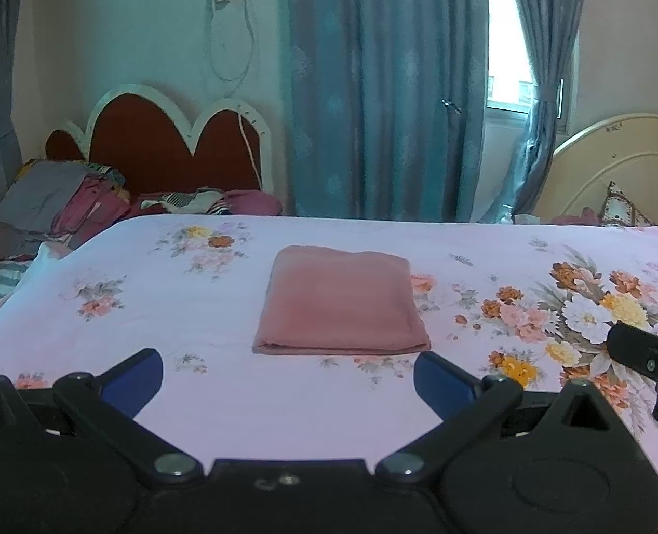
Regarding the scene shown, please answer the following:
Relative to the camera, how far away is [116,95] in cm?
153.2

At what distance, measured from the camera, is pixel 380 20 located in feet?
4.402

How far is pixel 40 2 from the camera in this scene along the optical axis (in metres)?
1.273

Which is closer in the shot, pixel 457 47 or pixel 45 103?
pixel 457 47

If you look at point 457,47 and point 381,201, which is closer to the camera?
point 457,47

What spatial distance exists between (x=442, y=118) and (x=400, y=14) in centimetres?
47.1

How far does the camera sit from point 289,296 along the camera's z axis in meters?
0.651

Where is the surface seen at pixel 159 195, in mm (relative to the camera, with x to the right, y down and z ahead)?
(-783, -333, 1657)

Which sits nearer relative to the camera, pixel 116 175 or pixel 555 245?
pixel 555 245

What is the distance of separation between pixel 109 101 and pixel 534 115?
6.572ft

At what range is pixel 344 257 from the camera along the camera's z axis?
747 mm

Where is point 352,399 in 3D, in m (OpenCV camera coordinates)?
(0.032, 0.167, 0.468)

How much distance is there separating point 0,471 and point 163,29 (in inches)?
75.52

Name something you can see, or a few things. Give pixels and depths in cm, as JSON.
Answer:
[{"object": "pink garment", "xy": [341, 312], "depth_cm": 61.8}, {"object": "floral bedsheet", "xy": [196, 325], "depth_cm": 57.6}]

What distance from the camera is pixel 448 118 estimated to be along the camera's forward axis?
1486 millimetres

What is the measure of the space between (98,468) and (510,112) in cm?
188.4

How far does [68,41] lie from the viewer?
4.638 feet

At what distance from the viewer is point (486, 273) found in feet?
2.415
